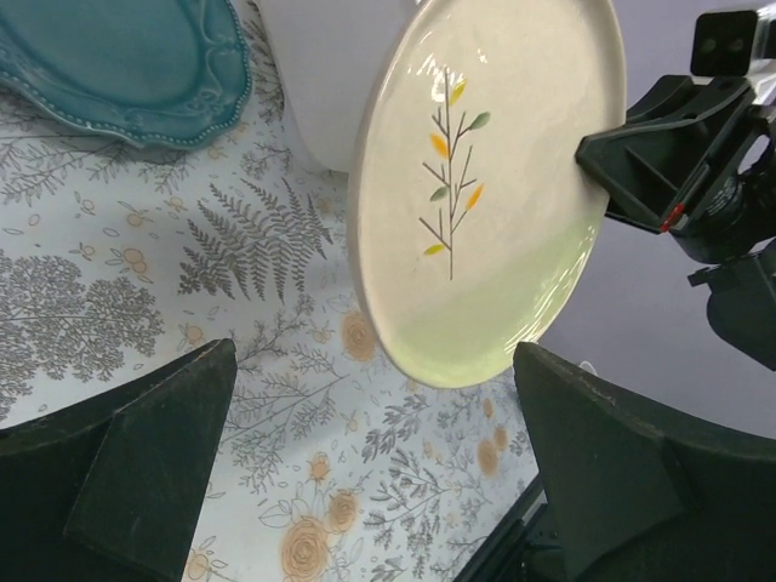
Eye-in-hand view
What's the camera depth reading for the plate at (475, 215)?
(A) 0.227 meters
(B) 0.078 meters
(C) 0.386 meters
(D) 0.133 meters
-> A
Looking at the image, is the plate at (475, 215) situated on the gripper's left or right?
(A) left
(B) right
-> B
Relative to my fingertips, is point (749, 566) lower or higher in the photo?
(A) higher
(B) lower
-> B
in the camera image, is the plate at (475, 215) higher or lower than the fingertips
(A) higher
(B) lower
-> A
